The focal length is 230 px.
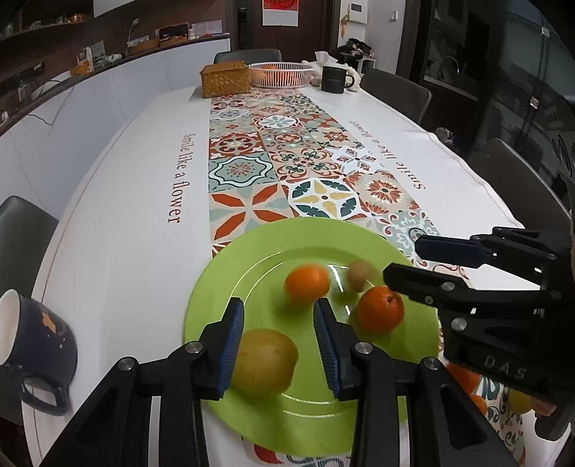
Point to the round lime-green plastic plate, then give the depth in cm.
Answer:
(221, 291), 19.0 cm

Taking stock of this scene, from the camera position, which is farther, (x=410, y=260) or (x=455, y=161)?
(x=455, y=161)

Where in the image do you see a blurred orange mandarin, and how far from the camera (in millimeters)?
(307, 284), 175 millimeters

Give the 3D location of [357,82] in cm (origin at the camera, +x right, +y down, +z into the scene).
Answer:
(29.5, -62.9, 79.1)

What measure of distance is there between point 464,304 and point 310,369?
0.128 meters

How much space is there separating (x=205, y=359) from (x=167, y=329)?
0.471 feet

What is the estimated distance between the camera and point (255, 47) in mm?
1630

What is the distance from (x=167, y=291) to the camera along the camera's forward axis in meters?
0.204

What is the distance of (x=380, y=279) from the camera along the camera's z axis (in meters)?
0.211

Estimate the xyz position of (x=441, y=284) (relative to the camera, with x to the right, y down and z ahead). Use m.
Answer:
(0.080, 0.025, 0.099)

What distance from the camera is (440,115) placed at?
1705 mm

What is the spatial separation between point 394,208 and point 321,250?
14.4cm

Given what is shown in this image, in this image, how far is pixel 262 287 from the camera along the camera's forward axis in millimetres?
206

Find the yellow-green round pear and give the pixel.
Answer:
[264, 361]

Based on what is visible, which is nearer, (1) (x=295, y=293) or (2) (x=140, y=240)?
(1) (x=295, y=293)

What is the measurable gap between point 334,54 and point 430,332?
2333mm

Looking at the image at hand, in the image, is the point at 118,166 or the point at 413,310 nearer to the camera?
the point at 413,310

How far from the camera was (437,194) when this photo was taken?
13.23 inches

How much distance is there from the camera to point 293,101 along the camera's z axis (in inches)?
23.45

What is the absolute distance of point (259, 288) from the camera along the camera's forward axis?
0.205 m
